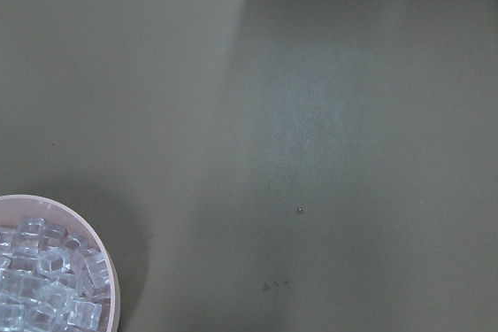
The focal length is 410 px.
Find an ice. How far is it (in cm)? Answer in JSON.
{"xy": [84, 315], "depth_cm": 37.0}
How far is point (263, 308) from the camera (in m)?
0.411
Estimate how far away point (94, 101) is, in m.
0.511
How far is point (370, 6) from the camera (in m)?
0.513
